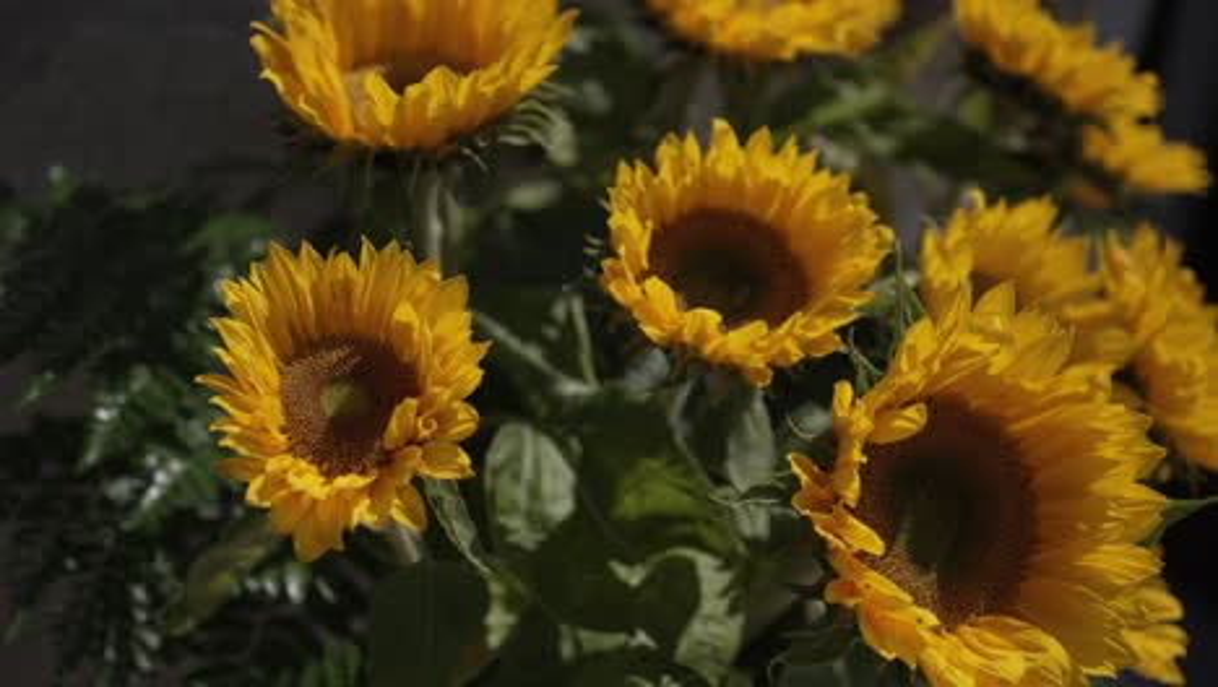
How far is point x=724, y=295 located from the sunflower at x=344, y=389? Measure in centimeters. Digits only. 14.7
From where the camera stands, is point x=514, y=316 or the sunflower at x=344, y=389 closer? sunflower at x=344, y=389
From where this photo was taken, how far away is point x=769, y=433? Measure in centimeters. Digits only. 74.4
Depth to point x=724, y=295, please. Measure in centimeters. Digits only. 73.7
